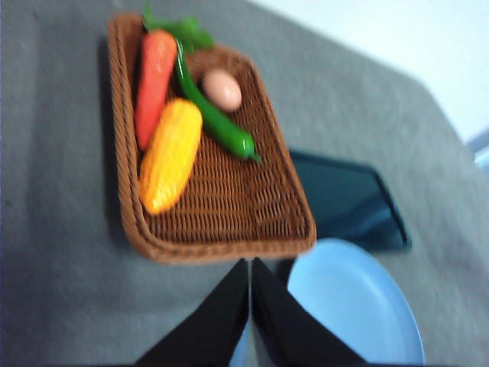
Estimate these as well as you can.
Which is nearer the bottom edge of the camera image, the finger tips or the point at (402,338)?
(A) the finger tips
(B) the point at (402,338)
B
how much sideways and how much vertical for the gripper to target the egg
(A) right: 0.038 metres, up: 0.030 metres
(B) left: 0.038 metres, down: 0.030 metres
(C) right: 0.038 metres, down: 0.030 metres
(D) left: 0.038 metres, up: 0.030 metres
D
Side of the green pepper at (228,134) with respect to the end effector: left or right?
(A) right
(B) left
B
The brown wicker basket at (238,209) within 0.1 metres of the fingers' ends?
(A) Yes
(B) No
B
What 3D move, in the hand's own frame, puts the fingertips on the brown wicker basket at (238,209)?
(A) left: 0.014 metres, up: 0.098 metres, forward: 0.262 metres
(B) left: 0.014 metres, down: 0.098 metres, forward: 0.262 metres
B
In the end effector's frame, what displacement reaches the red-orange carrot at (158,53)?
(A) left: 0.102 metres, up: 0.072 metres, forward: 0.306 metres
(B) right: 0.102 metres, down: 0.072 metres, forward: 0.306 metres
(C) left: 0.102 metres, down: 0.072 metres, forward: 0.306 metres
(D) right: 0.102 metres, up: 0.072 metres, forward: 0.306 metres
A
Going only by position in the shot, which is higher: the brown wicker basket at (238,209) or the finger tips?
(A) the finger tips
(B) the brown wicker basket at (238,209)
B
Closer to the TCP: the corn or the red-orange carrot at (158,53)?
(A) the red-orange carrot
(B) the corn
B
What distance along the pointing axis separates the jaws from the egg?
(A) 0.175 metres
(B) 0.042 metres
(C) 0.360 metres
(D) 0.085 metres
C
